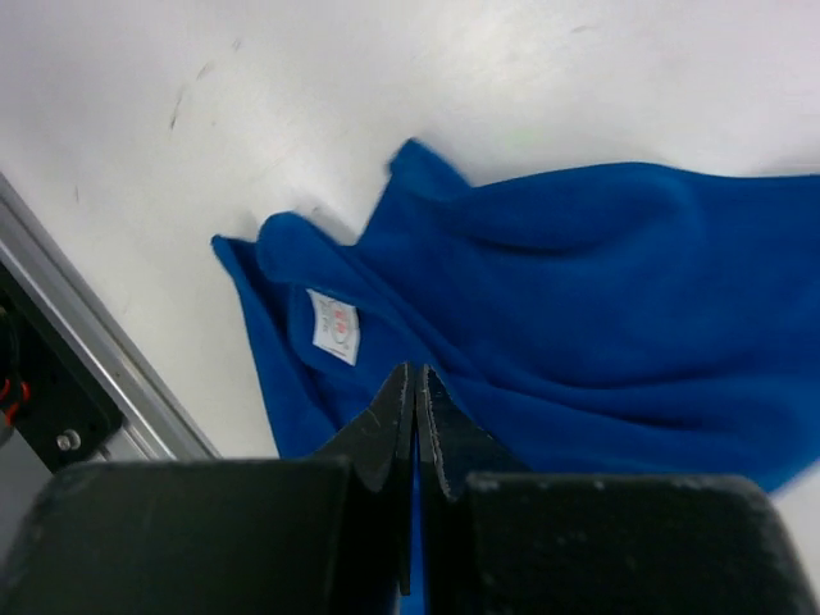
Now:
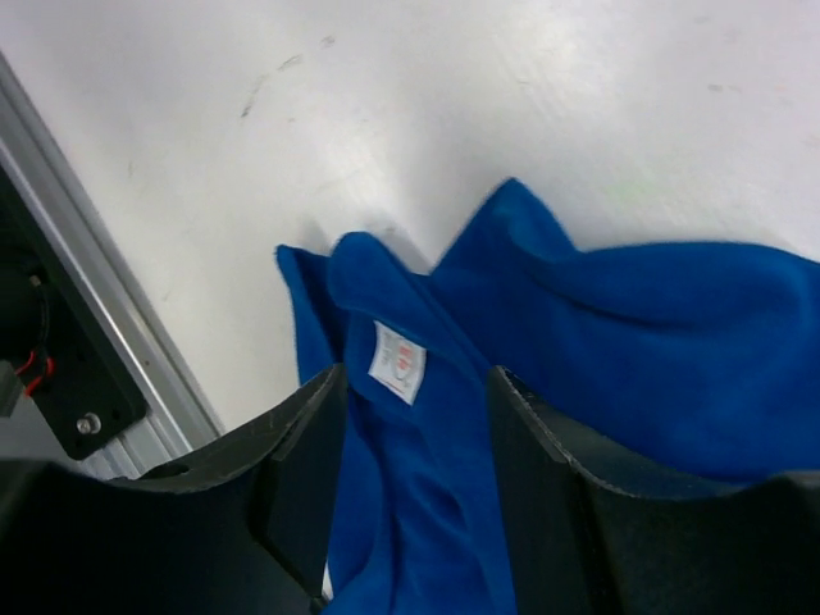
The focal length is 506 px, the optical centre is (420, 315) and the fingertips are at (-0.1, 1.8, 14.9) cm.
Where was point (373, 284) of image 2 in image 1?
[302, 257]
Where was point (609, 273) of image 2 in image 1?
[504, 208]
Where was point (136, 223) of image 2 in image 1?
[89, 244]
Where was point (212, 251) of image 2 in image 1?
[160, 257]
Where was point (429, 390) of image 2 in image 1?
[368, 347]
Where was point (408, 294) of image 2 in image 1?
[334, 261]
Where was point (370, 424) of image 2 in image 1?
[324, 393]
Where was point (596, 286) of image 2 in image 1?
[496, 222]
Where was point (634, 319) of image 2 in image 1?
[537, 249]
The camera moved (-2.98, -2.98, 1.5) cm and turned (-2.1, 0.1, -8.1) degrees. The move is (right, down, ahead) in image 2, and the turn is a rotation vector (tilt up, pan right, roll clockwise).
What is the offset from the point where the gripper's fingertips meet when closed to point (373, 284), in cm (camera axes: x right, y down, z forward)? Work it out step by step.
Same point in image 1: (302, 257)
Lens distortion: small
Corrected for the turn = (302, 257) rotated by (2.1, -0.1, 8.1) degrees = (311, 222)
Shift in x = 311 - 373 = -62 px
Pixels from centre = 311 - 420 = -109 px
Depth = (focal length * move right - pixels from centre * move ahead) / shift = (506 * (-2.98) - (-109) * 1.5) / (-62) = (-1507.88 - (-163.5)) / (-62) = -1344.38 / (-62) = 21.7 cm
Right of the camera = (x - centre x) * depth / focal length = (373 - 420) * 21.7 / 506 = -2.0 cm
Down from the camera = (y - centre y) * depth / focal length = (284 - 315) * 21.7 / 506 = -1.3 cm
Offset = (right, down, depth) - fingertips = (-2.0, -1.3, 21.7) - (-0.1, 1.8, 14.9) = (-1.9, -3.1, 6.8) cm
Would closing now pinch that exact spot? no
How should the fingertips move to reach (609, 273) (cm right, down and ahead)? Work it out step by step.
Same point in image 1: (504, 208)
Lens distortion: small
Corrected for the turn = (504, 208) rotated by (2.1, -0.1, 8.1) degrees = (519, 202)
Shift in x = 519 - 609 = -90 px
Pixels from centre = 519 - 420 = 99 px
Depth = (focal length * move right - pixels from centre * move ahead) / shift = (506 * (-2.98) - 99 * 1.5) / (-90) = (-1507.88 - 148.5) / (-90) = -1656.38 / (-90) = 18.4 cm
Right of the camera = (x - centre x) * depth / focal length = (609 - 420) * 18.4 / 506 = 6.9 cm
Down from the camera = (y - centre y) * depth / focal length = (273 - 315) * 18.4 / 506 = -1.5 cm
Offset = (right, down, depth) - fingertips = (6.9, -1.5, 18.4) - (-0.1, 1.8, 14.9) = (7.0, -3.3, 3.5) cm
Would closing now pinch that exact spot? no
